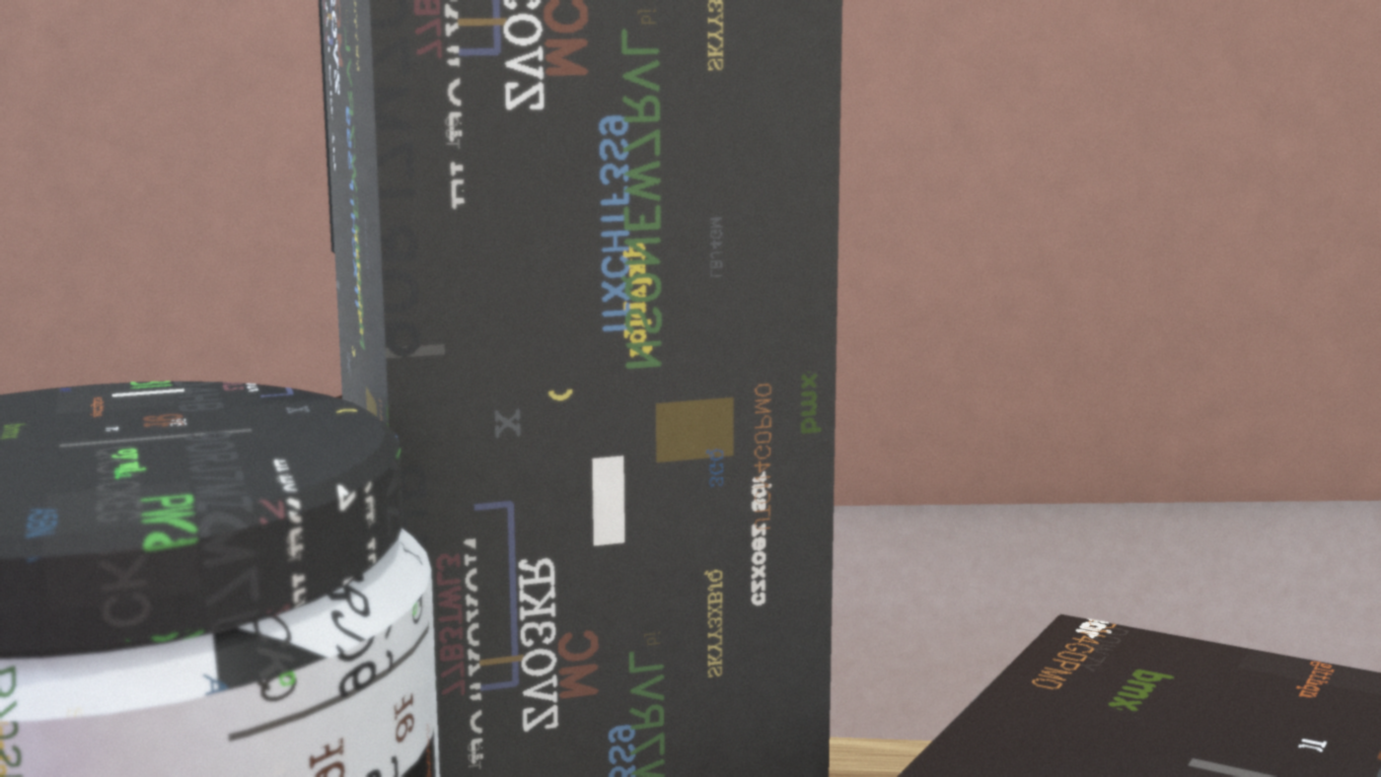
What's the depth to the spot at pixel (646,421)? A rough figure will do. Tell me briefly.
11 inches.
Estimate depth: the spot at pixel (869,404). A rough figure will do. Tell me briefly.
108 inches.
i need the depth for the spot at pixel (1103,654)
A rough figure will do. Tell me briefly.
That's 12 inches.
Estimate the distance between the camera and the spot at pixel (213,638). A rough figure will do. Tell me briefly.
8 inches.
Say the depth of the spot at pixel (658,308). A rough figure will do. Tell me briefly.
Approximately 10 inches.
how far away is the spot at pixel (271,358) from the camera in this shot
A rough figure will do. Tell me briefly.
107 inches from the camera.
